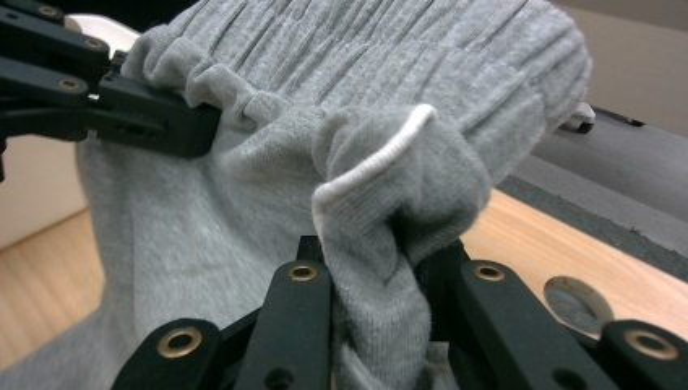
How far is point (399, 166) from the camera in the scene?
73mm

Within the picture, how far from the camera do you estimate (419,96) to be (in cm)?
8.4

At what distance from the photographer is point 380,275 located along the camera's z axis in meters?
0.07

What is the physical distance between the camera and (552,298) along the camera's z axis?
27.4 cm

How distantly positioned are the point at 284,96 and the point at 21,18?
0.10 metres

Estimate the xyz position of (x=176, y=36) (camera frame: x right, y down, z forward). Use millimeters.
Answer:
(-51, -49, 108)

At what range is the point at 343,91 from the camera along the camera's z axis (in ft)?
0.31

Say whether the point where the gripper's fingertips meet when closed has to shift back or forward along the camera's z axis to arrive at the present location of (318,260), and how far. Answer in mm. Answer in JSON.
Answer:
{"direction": "back", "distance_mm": 31}

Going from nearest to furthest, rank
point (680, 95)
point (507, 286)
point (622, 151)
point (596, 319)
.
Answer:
point (507, 286)
point (596, 319)
point (680, 95)
point (622, 151)

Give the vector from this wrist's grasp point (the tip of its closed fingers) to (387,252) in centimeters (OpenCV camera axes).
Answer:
(0.1, 0.6, -3.6)

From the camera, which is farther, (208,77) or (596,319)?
(596,319)

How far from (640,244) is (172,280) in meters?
1.45

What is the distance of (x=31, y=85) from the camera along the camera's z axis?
4.10 inches

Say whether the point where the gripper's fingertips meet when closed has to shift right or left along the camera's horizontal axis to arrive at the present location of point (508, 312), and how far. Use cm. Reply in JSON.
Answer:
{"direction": "right", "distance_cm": 2.0}

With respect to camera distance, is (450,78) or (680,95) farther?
(680,95)

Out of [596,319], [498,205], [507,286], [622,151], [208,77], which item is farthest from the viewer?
[622,151]

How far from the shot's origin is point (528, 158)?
1.45 metres

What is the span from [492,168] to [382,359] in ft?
0.15

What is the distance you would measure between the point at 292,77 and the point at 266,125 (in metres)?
0.02

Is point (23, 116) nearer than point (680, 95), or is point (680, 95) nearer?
point (23, 116)

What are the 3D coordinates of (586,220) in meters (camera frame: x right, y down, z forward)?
(0.836, 0.088, 1.202)

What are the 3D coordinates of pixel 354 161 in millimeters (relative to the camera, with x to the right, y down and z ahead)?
(3, -7, 79)

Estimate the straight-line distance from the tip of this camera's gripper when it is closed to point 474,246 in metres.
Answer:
0.22

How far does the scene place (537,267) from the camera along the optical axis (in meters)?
0.29

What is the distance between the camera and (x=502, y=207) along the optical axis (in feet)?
1.13

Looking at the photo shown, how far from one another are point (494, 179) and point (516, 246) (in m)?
0.27

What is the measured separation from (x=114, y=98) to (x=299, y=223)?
0.255ft
